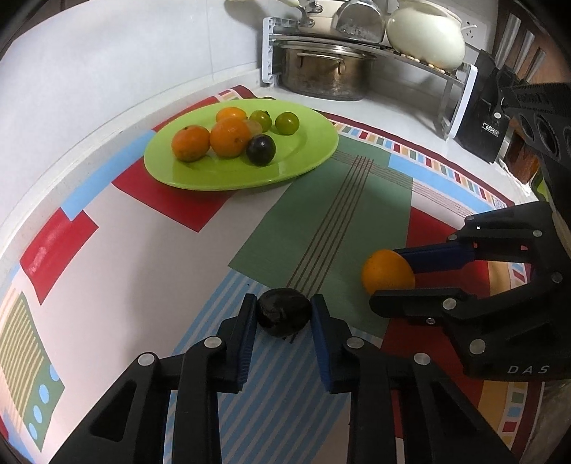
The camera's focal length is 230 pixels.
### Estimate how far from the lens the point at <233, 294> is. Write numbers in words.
thirteen centimetres

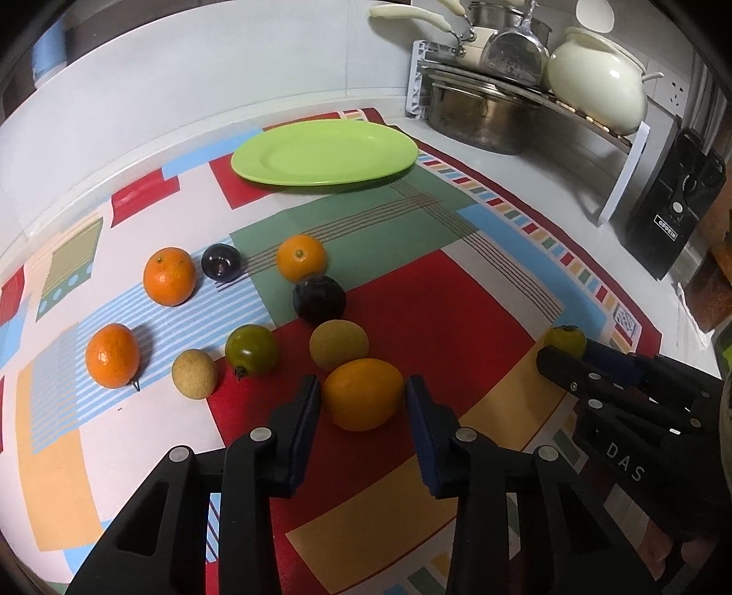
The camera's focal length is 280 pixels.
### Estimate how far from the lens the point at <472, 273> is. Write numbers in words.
nineteen centimetres

